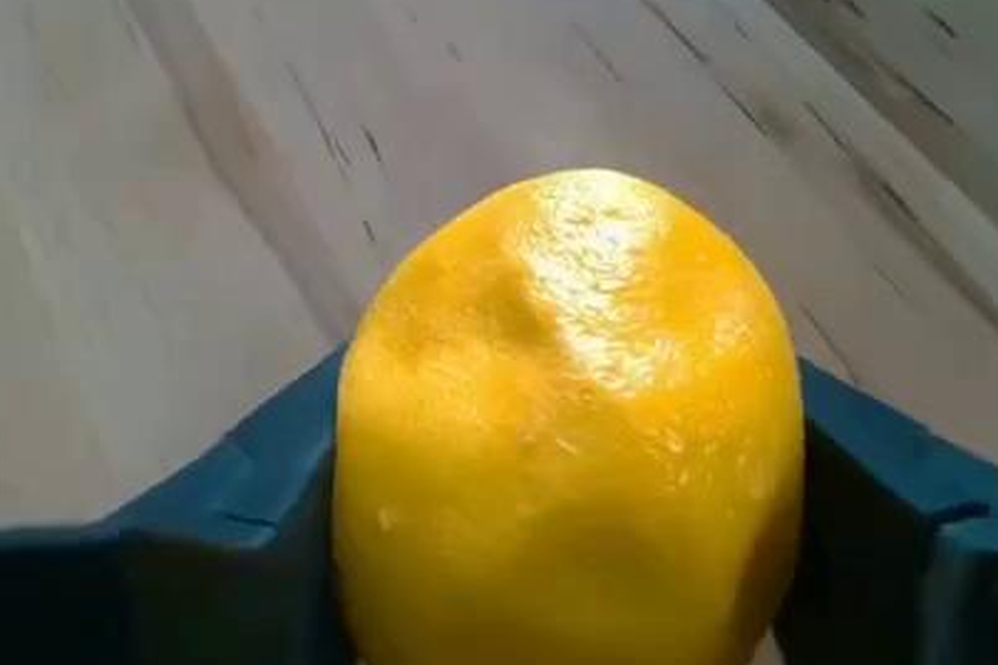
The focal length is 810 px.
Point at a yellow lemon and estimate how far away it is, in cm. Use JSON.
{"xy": [567, 480], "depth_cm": 6.7}
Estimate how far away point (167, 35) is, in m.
0.148
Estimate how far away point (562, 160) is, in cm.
13.1
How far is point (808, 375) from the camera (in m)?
0.091
